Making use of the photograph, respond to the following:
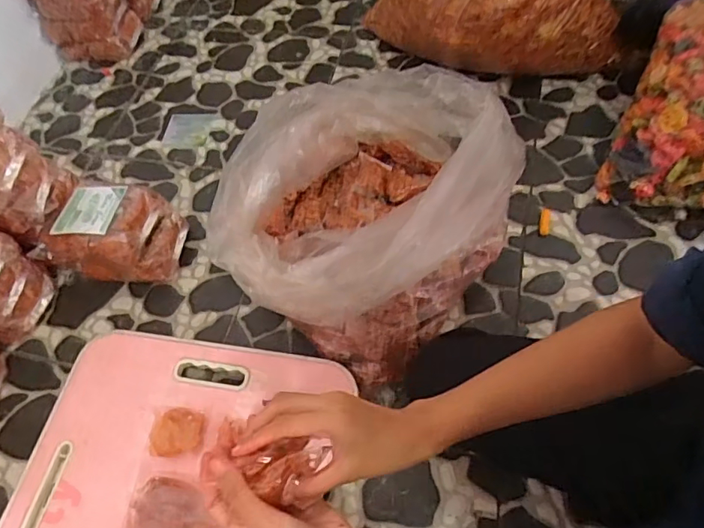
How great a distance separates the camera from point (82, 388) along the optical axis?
26.48 inches

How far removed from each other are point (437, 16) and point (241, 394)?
62.6cm

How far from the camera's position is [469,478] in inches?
24.01

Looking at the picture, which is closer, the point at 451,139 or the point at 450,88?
the point at 450,88

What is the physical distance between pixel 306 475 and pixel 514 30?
0.695 metres

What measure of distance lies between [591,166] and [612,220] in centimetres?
10.1

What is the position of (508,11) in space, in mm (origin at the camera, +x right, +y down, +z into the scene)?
(225, -363, 744)

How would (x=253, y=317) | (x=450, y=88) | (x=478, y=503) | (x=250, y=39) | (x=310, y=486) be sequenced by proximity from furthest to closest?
(x=250, y=39) → (x=253, y=317) → (x=450, y=88) → (x=478, y=503) → (x=310, y=486)

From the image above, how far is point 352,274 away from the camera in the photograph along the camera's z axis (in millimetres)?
577

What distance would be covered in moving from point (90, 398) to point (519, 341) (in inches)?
21.40

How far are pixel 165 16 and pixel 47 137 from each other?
0.380 m

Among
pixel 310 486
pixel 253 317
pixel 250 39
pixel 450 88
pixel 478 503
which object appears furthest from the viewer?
pixel 250 39

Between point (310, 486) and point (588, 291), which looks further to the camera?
point (588, 291)

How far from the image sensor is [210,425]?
637 millimetres

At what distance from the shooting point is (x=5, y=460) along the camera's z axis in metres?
0.672

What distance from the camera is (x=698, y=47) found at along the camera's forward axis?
0.659m

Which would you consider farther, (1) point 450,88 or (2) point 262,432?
(1) point 450,88

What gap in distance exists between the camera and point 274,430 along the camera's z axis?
374mm

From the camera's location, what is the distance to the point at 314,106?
69.1 cm

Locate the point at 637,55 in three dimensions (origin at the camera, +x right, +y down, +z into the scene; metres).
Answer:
(0.472, -0.345, 0.859)

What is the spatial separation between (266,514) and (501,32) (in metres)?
0.723

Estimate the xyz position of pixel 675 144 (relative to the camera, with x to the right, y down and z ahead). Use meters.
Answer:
(0.414, -0.153, 0.666)

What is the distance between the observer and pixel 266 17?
3.581 ft
